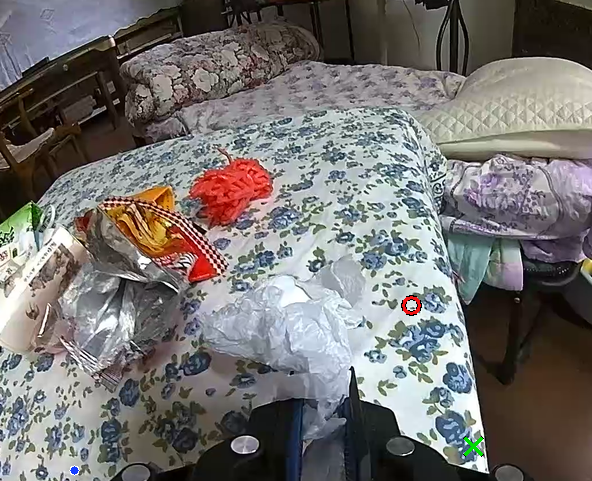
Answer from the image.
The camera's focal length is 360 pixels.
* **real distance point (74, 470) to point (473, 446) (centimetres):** 19.6
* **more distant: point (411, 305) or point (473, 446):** point (411, 305)
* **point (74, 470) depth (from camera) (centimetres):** 12.9
